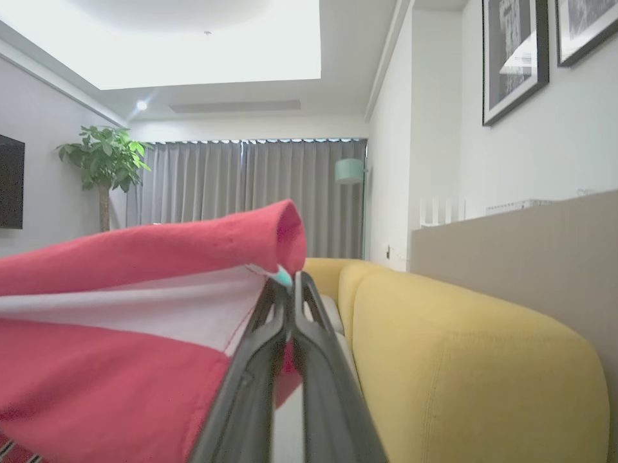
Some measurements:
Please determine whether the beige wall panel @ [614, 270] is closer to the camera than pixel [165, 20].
Yes
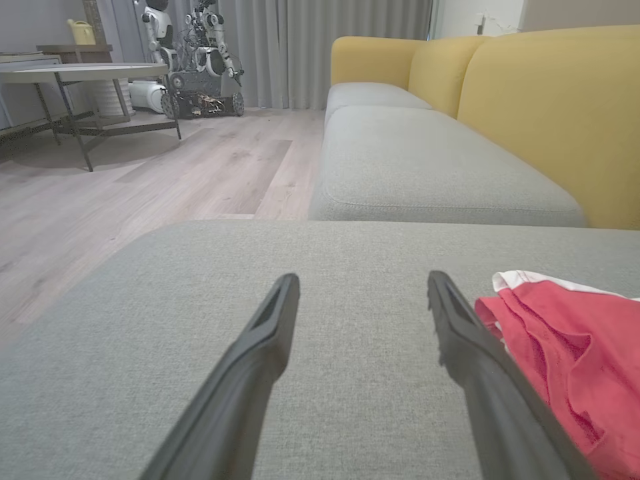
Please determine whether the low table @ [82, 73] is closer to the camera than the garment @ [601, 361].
No
